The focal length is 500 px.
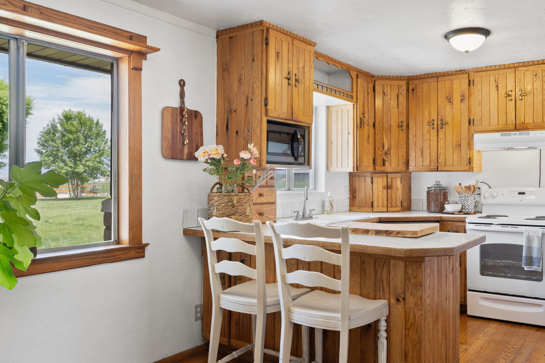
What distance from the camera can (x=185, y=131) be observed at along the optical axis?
341 cm

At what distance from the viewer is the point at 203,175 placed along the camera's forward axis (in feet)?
11.7

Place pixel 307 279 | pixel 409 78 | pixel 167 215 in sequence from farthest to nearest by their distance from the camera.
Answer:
pixel 409 78
pixel 167 215
pixel 307 279

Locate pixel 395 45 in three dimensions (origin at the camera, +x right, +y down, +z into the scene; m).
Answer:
(0.97, -1.06, 3.86)

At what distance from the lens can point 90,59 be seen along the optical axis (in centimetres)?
306

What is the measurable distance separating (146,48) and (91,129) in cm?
59

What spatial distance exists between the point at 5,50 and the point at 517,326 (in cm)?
405

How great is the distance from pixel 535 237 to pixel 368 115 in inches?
75.0

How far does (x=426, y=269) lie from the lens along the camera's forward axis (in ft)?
8.25

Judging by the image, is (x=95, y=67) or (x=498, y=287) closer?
(x=95, y=67)

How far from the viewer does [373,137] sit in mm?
5005

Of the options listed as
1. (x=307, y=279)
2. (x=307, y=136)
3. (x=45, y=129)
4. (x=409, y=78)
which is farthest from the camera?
(x=409, y=78)

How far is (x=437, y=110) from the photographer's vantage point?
489 cm

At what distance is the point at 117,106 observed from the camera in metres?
3.16

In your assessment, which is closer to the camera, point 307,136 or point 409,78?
point 307,136

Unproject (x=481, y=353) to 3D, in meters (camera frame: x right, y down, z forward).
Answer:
(1.44, 1.18, 3.35)

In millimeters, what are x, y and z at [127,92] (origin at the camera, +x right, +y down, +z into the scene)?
(-872, -542, 3110)

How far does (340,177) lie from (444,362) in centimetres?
266

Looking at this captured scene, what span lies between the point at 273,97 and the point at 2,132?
1637mm

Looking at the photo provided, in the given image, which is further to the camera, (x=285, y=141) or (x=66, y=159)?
(x=285, y=141)

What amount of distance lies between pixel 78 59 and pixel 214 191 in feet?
3.83

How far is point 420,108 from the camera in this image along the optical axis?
5.00 metres

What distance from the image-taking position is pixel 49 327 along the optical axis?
8.86ft
